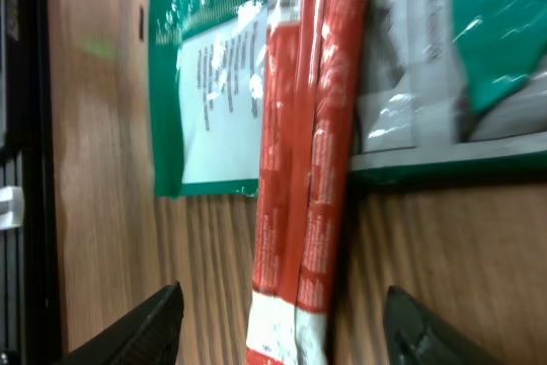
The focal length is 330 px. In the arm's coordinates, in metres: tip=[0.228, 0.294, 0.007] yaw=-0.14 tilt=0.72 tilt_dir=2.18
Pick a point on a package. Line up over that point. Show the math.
Package: pixel (314, 25)
Spot straight below the gripper: (292, 297)
Gap right in the image ≈ 0.012 m
Gap up in the image ≈ 0.078 m
Image right, in the arm's axes = (cos(yaw), sin(yaw)) = (cos(-0.14), sin(-0.14)) = (0.990, -0.140)
Image up, in the arm's axes = (-sin(yaw), cos(yaw)) = (0.140, 0.990)
Move = gap right × image right + gap up × image up = 0.012 × (0.990, -0.140) + 0.078 × (0.140, 0.990) = (0.023, 0.076) m
New position = tip + move = (0.228, 0.294) + (0.023, 0.076) = (0.251, 0.370) m
Length of the move = √(0.023² + 0.076²) = 0.079 m
Already lined up (within 0.02 m)? 0.079 ≥ 0.02, so no
